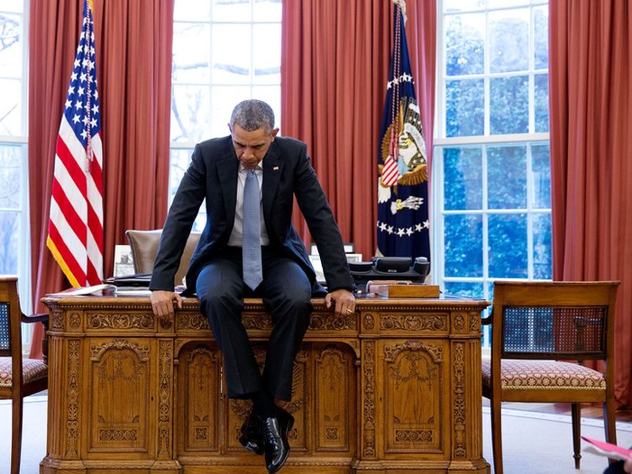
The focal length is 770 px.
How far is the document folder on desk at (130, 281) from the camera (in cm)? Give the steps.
Edge pixels: (105, 280), (150, 280)
True span ≈ 19.8 cm
Span in the image = 150 − 105 = 45 px
Distance = focal length × true span / span in the image = 770 × 19.8 / 45 = 338.8 cm
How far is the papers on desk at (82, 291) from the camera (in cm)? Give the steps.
Edge pixels: (48, 295), (116, 292)
True span ≈ 29.3 cm
Span in the image = √((116 − 48)² + (295 − 292)²) = 68 px
Distance = focal length × true span / span in the image = 770 × 29.3 / 68 = 331.8 cm
